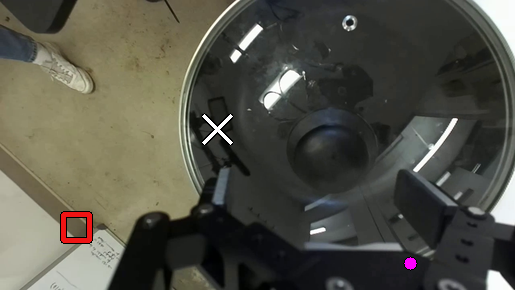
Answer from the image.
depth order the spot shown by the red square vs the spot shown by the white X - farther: the spot shown by the red square
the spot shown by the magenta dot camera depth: 3.6 inches
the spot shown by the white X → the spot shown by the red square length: 65.6 inches
